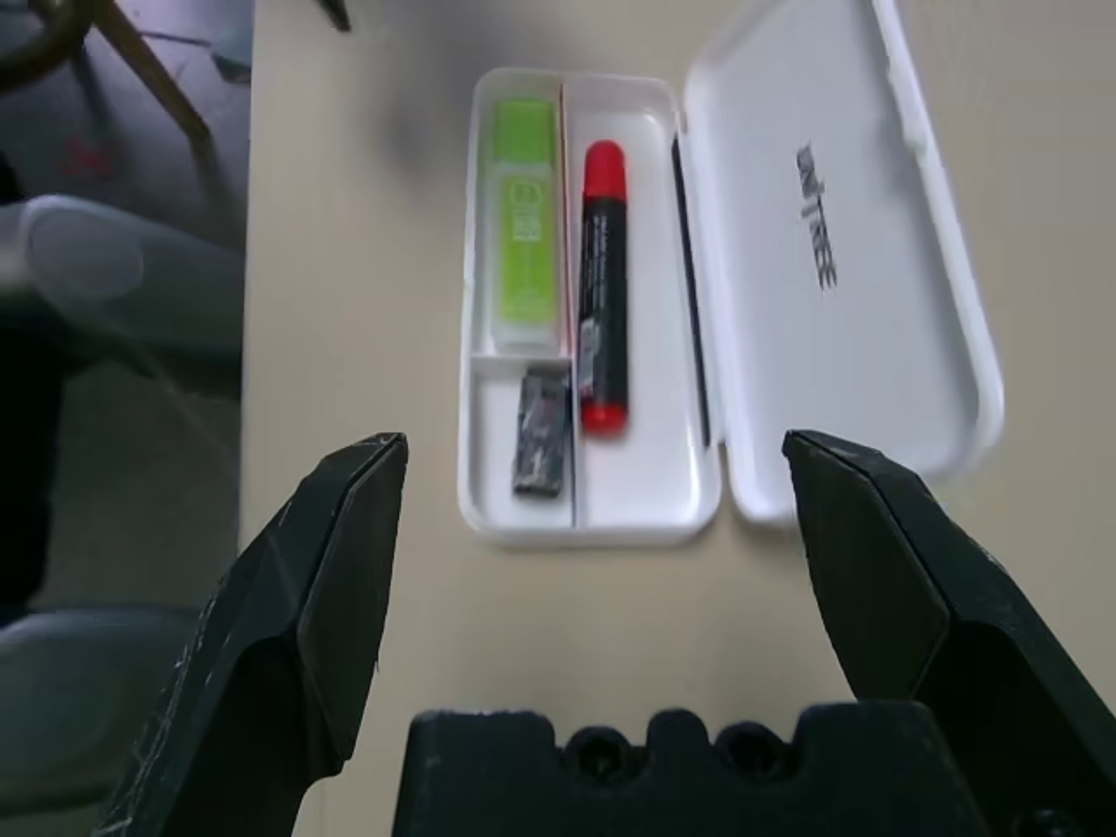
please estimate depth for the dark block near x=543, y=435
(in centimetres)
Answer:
That's 24.1 cm.
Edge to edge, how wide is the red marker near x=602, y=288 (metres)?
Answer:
roughly 0.017 m
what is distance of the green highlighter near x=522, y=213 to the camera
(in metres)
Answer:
The depth is 0.270 m.
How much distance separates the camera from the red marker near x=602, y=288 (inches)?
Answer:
About 10.0 in.
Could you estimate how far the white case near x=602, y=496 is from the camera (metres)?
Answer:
Around 0.237 m.
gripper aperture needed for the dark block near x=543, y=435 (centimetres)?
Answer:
That'd be about 1.8 cm.
